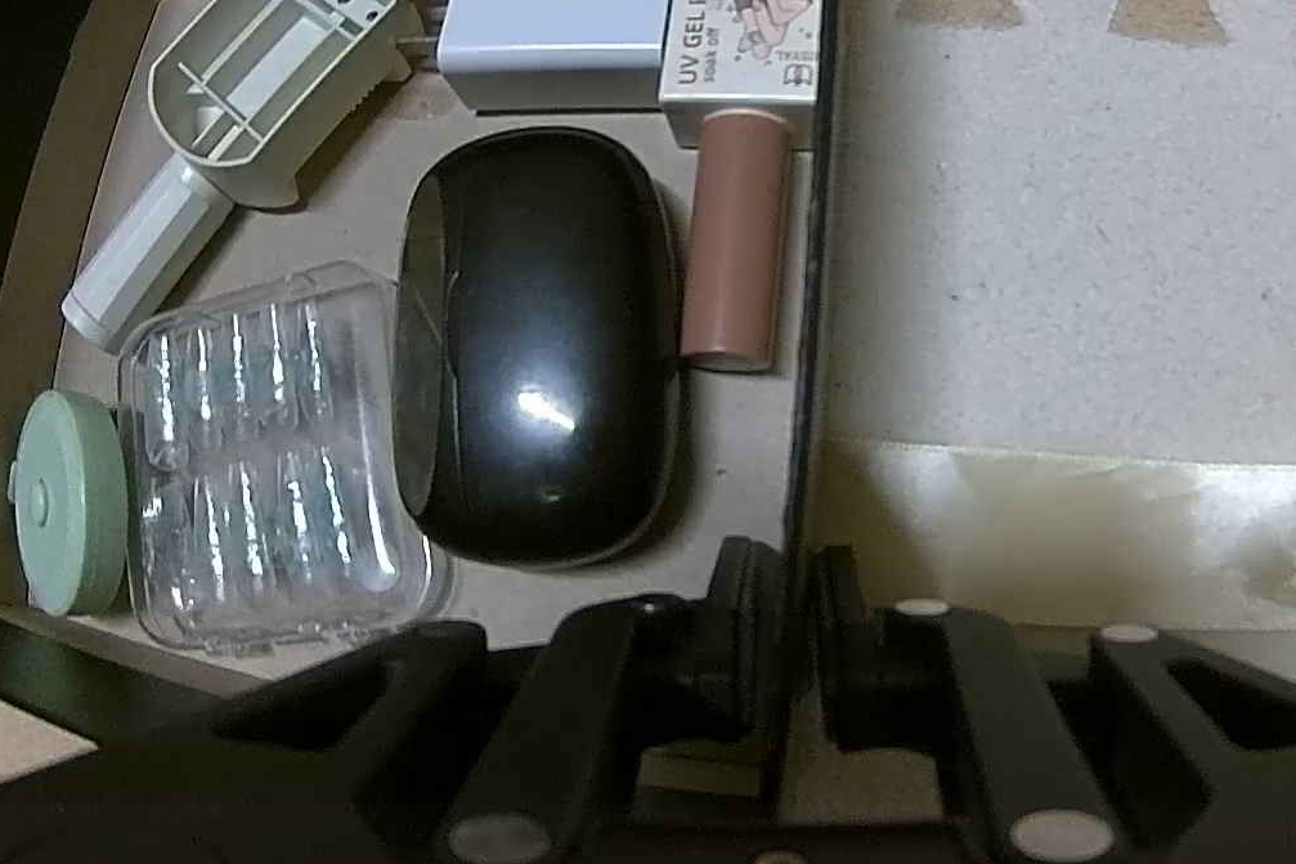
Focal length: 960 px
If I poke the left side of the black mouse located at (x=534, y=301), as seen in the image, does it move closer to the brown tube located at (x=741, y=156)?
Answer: Yes
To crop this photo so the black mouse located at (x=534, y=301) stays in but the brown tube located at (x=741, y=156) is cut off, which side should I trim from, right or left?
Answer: Right
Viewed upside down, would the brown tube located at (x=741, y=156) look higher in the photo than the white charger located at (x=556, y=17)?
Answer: Yes
